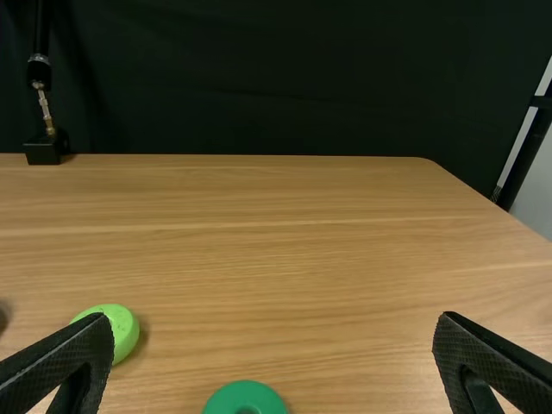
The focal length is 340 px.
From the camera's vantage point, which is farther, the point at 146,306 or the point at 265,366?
the point at 146,306

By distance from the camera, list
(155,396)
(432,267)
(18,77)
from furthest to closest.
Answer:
(18,77) → (432,267) → (155,396)

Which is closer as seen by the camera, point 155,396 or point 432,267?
point 155,396

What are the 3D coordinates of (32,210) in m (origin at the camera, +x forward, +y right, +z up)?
(0.416, -0.299, -0.002)

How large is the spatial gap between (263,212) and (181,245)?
123mm

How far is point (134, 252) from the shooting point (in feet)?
1.186

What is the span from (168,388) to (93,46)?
1.973 feet

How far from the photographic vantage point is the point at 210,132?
0.692 meters

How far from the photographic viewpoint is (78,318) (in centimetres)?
25.5

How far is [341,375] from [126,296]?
0.200 metres

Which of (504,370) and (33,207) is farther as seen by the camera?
(33,207)

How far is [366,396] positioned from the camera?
0.243 m

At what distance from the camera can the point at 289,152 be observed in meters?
0.733

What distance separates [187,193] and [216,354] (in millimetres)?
268

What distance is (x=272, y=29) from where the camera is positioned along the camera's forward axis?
614 millimetres

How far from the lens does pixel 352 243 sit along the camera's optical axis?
1.336 ft

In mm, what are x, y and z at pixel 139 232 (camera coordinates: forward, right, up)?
(393, -154, -28)

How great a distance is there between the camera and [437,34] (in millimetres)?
652

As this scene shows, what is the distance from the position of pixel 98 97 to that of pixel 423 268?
24.76 inches

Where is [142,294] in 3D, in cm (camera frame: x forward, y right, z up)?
(31.0, -11.9, -8.0)

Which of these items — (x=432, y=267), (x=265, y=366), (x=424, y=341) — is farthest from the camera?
(x=432, y=267)

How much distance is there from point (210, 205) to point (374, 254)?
0.729ft

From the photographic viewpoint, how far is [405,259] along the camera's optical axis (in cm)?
38.8
